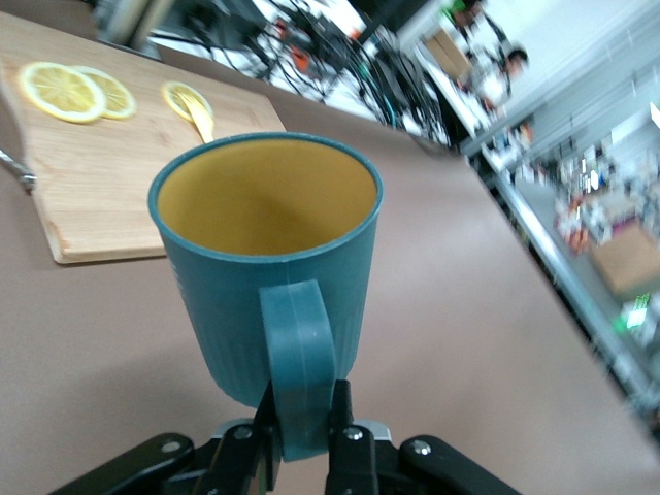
Operator: Guess how far the cup at (269, 259) is from the lens.
A: 4.5 centimeters
B: 10.8 centimeters
C: 6.9 centimeters
Robot: B
Operator: The cup at (269, 259) and point (409, 98): distance?
A: 187.3 centimeters
B: 115.3 centimeters
C: 304.4 centimeters
Robot: B
Operator: Give me the range from the camera to point (50, 89).
A: 32.1 centimeters
B: 15.5 centimeters
Robot: A
Operator: How much distance separates the camera from point (256, 48)?
A: 144.3 centimeters
B: 65.0 centimeters
C: 43.7 centimeters
D: 96.9 centimeters
Robot: B
Operator: Calculate the distance from point (312, 362) to point (50, 89).
A: 73.8 centimeters
B: 155.3 centimeters
C: 35.0 centimeters
D: 16.6 centimeters
Robot: C
Operator: Can you tell how much farther the camera is from point (438, 136) than from point (122, 409)?
A: 99.2 centimeters
B: 845.2 centimeters
C: 413.8 centimeters
D: 202.6 centimeters
Robot: A
Operator: Identify whichever of point (409, 98) and point (255, 29) lies farther from the camera.
A: point (409, 98)
B: point (255, 29)
Robot: A
Operator: What's the range from the camera to point (312, 362)?
A: 30.8 centimeters
B: 10.5 centimeters
C: 18.0 centimeters
D: 52.9 centimeters
Robot: B
